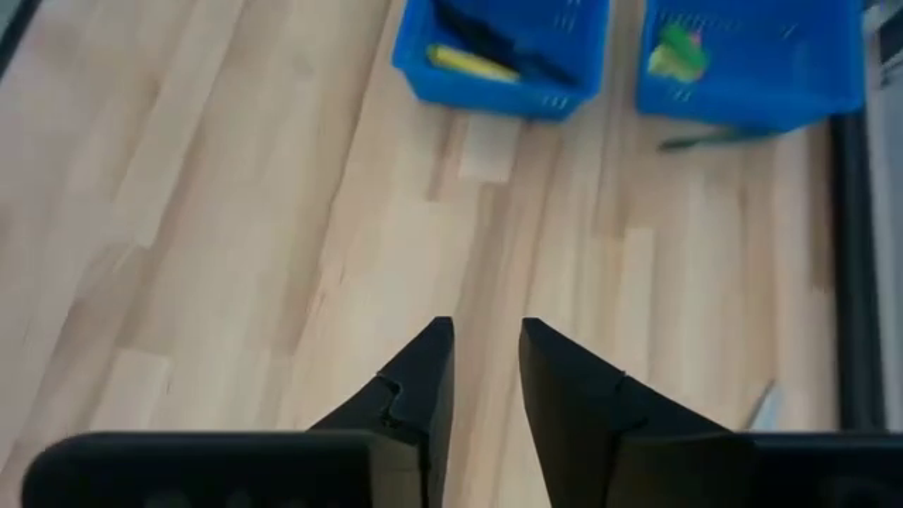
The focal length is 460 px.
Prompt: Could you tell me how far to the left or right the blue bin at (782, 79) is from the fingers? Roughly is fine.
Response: Something like 0.27 m right.

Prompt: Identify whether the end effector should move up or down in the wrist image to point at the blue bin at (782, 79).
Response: It has to go up to point at the blue bin at (782, 79).

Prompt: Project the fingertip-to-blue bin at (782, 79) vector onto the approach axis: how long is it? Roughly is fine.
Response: Looks like 0.32 m.

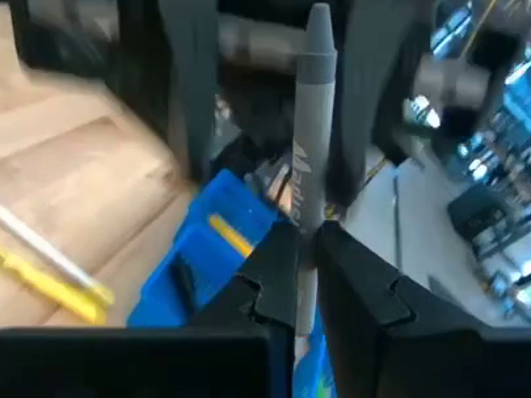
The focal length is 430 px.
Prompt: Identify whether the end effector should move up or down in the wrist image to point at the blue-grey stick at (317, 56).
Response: It has to go up to point at the blue-grey stick at (317, 56).

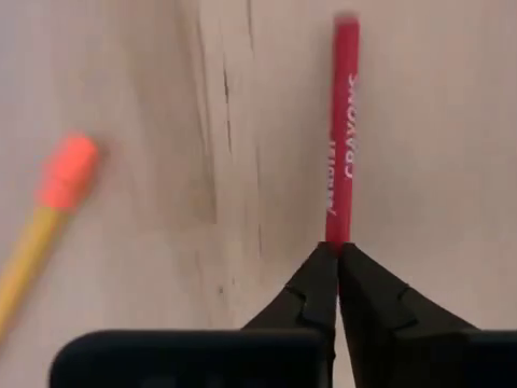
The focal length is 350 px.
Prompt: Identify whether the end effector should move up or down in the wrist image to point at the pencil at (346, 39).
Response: It has to go up to point at the pencil at (346, 39).

